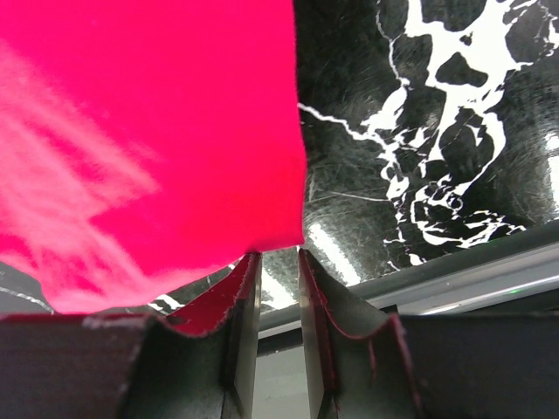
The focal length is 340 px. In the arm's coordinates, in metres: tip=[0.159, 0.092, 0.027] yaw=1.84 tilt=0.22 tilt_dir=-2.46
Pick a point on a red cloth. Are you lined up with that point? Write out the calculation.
Red cloth: pixel (152, 161)
Where the gripper would land: (280, 244)
Error right in the picture: about -0.053 m
Error up in the picture: about 0.037 m
Picture right, in the arm's axes = (cos(yaw), sin(yaw)) = (cos(1.84), sin(1.84)) = (-0.266, 0.964)
Picture up, in the arm's axes = (-sin(yaw), cos(yaw)) = (-0.964, -0.266)
Move = error right * picture right + error up * picture up = -0.053 * (-0.266, 0.964) + 0.037 * (-0.964, -0.266) = (-0.022, -0.061) m
Goal = tip + move = (0.159, 0.092) + (-0.022, -0.061) = (0.137, 0.031) m
Distance to move = sqrt((-0.022)^2 + (-0.061)^2) = 0.065 m
Lined up (within 0.02 m)? 0.065 >= 0.02, so no
